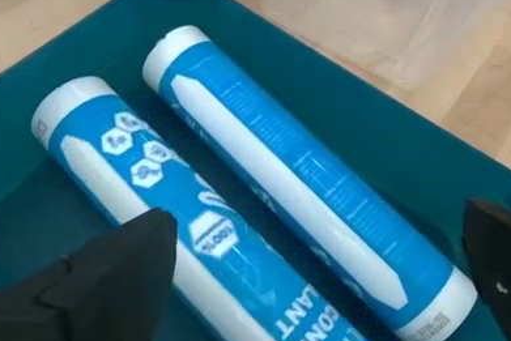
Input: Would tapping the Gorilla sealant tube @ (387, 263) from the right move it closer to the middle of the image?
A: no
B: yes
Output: B
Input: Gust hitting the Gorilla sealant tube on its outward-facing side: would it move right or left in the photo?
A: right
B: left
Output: B
